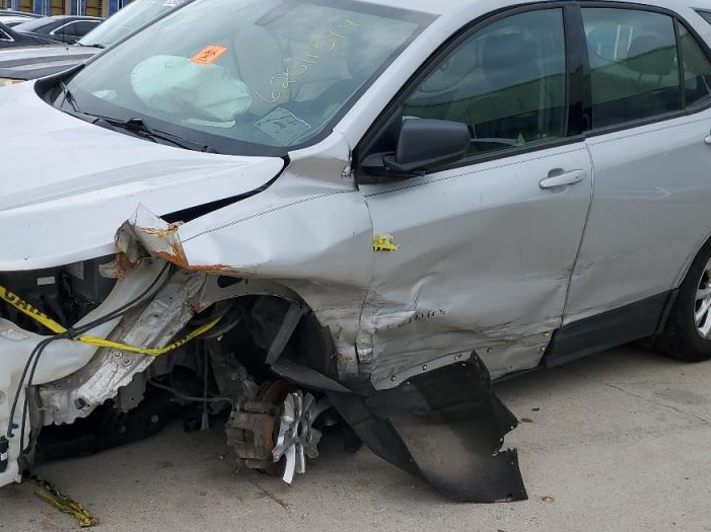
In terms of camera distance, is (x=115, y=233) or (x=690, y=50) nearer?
(x=115, y=233)

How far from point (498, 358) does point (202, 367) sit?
1.30 m

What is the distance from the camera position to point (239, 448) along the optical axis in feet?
12.9

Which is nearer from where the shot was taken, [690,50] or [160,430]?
[160,430]

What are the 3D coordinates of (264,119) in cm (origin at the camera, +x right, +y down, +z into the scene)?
(-34, -54, 396)

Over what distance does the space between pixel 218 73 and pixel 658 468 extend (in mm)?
2438

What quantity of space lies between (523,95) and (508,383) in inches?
60.4

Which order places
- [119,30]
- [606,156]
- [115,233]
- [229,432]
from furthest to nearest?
[119,30]
[606,156]
[229,432]
[115,233]

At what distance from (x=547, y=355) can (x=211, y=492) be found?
5.61 ft

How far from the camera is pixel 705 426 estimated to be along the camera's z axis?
16.6ft

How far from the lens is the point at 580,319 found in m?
4.86

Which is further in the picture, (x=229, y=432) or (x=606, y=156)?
(x=606, y=156)

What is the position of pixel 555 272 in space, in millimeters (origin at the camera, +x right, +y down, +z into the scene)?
(834, 29, 4578)

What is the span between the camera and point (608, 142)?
4.74m

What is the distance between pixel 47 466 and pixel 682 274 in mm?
3209

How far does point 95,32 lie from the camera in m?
10.2

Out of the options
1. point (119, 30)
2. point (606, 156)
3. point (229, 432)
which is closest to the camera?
point (229, 432)

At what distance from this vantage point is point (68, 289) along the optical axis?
136 inches

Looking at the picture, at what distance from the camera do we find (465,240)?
4.09 meters

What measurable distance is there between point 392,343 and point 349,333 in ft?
0.75

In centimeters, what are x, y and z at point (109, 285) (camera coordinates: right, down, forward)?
(-79, 6, 341)

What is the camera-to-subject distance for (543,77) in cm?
454

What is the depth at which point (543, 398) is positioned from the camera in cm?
519
